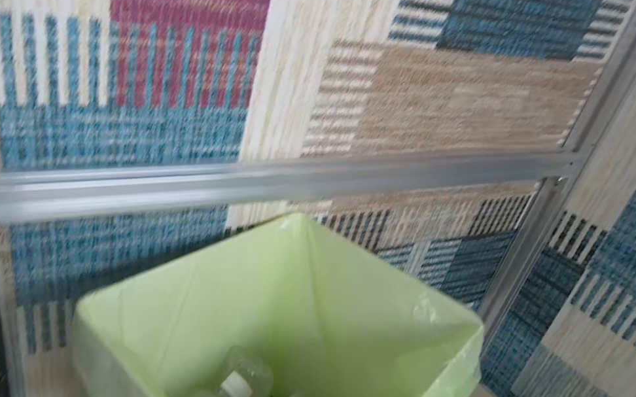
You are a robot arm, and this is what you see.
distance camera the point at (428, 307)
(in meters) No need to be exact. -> 0.44 m.
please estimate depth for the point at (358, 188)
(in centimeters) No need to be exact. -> 50 cm.
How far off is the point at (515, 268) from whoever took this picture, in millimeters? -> 849 mm.
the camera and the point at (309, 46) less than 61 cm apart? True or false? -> True.
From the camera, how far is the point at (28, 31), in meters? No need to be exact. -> 0.27 m.
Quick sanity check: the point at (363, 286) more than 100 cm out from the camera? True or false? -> False.
